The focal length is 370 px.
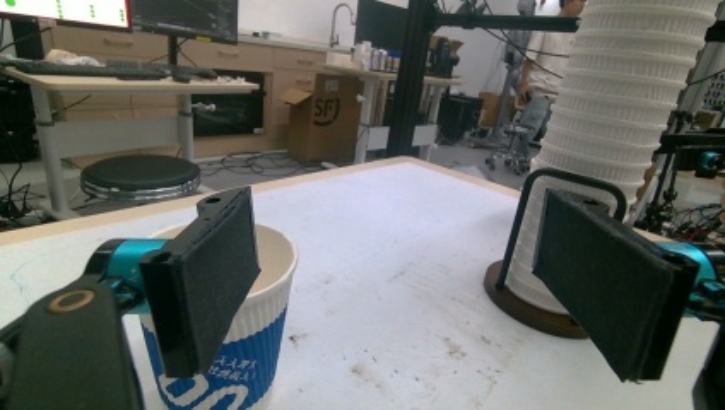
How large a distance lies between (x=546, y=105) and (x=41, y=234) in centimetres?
374.3

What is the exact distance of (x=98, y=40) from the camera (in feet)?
6.425

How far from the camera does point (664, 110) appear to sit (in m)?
0.252

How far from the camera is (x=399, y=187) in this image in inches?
23.66

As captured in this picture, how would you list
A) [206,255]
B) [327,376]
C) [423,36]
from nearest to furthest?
1. [206,255]
2. [327,376]
3. [423,36]

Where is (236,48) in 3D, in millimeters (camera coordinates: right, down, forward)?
(-845, -1047, 2477)

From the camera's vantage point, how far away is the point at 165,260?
64 millimetres

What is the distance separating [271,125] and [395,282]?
8.902 feet

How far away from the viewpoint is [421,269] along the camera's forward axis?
0.371 meters

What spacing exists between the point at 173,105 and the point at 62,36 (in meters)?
0.586

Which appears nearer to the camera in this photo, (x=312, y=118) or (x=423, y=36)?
(x=423, y=36)

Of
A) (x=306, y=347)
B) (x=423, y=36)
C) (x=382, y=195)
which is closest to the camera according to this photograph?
(x=306, y=347)

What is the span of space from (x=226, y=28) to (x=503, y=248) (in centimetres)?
176.1

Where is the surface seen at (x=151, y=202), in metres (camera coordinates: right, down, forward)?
(-0.601, -0.006, 1.048)

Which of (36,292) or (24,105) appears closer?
(36,292)

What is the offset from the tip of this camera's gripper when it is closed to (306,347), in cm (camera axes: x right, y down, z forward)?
(-4.8, 9.1, 14.2)

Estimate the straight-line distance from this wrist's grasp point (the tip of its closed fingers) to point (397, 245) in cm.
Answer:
30.2

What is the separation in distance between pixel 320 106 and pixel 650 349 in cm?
266.1

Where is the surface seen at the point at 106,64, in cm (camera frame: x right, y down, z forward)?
(-101.5, -55.8, 145.9)

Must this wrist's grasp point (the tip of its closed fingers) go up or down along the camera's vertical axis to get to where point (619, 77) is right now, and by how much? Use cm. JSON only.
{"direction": "up", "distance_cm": 9.3}

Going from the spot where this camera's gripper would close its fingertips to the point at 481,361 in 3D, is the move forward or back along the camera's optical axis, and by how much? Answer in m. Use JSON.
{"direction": "forward", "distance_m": 0.149}

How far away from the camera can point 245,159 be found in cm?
263.1

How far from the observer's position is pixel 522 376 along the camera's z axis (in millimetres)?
254

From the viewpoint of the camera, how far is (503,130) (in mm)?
3797

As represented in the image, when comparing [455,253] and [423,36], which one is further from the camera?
[423,36]

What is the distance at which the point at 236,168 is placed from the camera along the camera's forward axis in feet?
8.053

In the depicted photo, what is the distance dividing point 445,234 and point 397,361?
8.84 inches
